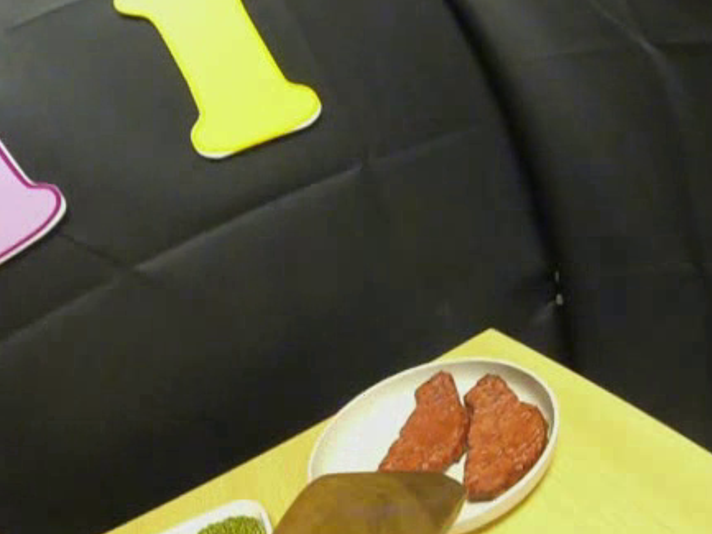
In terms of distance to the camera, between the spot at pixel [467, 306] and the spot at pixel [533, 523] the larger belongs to the spot at pixel [467, 306].
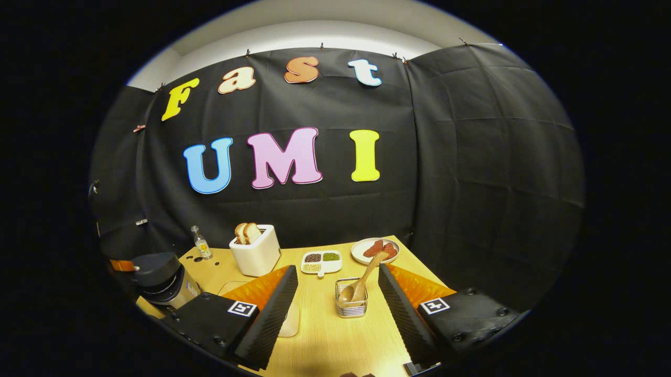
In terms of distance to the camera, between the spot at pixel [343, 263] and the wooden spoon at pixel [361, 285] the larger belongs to the spot at pixel [343, 263].
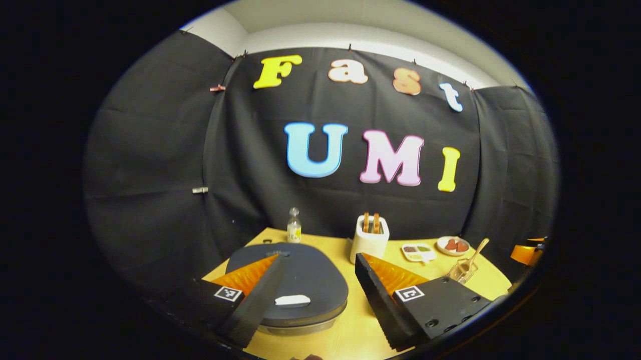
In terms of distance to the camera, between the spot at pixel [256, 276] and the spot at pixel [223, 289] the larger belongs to the spot at pixel [256, 276].
